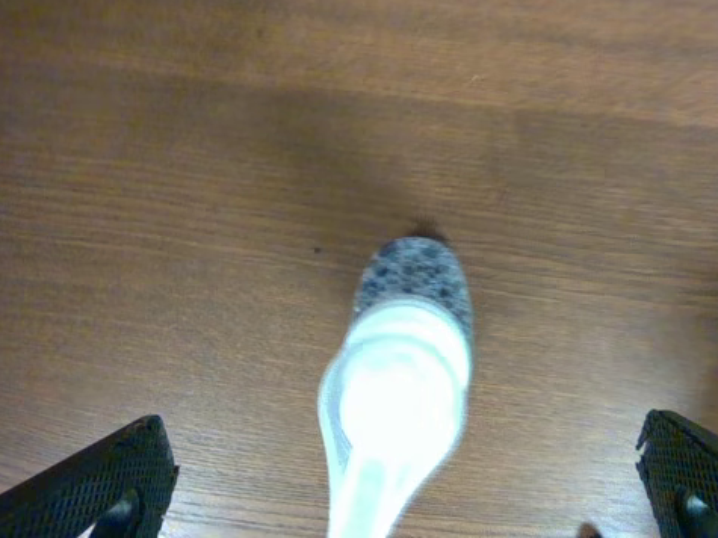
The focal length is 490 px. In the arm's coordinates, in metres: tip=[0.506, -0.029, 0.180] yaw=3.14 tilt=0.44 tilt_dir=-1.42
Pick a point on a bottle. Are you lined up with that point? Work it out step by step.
Bottle: at (392, 401)
Going straight down, the gripper lands at: (415, 406)
Offset right in the picture ≈ -0.006 m
Offset up in the picture ≈ 0.001 m
Picture right, in the arm's axes = (cos(yaw), sin(yaw)) = (cos(3.14), sin(3.14)) = (-1.000, 0.002)
Picture up, in the arm's axes = (-sin(yaw), cos(yaw)) = (-0.002, -1.000)
Move = offset right * picture right + offset up * picture up = -0.006 * (-1.000, 0.002) + 0.001 * (-0.002, -1.000) = (0.006, -0.001) m
New position = tip + move = (0.506, -0.029) + (0.006, -0.001) = (0.512, -0.030) m
Distance to move = sqrt(0.006^2 + (-0.001)^2) = 0.006 m
Lined up (within 0.02 m)? 0.006 < 0.02, so yes
